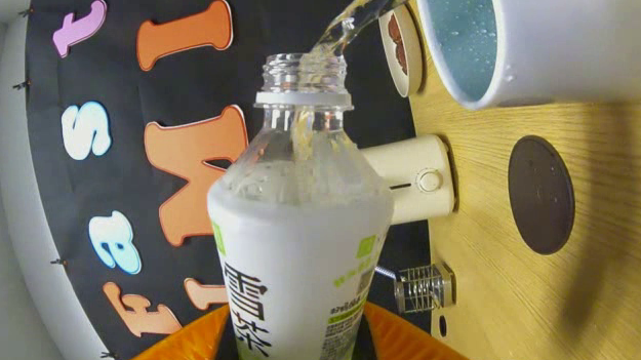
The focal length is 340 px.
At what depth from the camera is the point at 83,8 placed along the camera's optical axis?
774mm

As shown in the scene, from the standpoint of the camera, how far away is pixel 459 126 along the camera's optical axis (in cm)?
35.5

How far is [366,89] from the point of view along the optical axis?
2.195 ft

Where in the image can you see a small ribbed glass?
(423, 287)

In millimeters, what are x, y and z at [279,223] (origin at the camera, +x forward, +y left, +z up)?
(80, 10, -12)

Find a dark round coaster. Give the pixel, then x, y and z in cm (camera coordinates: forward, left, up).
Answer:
(539, 195), at (19.3, -14.9, -1.4)

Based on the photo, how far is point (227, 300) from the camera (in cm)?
81.2

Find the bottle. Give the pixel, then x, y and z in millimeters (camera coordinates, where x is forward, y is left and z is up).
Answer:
(295, 265), at (84, 6, -25)

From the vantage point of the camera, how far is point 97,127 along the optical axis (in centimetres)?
80.8

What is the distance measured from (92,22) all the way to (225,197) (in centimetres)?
113.2

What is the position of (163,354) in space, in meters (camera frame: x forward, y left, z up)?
(0.092, 0.052, -0.070)

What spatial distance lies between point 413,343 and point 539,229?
0.152 meters

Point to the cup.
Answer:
(554,23)

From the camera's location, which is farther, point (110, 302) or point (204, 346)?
point (110, 302)

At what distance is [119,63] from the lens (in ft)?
2.504

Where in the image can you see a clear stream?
(373, 3)

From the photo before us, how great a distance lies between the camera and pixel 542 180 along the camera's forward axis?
0.617 ft

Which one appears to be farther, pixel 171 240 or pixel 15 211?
pixel 15 211

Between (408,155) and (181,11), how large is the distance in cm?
72.1

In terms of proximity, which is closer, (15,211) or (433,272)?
(433,272)

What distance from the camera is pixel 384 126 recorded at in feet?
2.216

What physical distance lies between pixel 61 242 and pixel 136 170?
58.0 cm
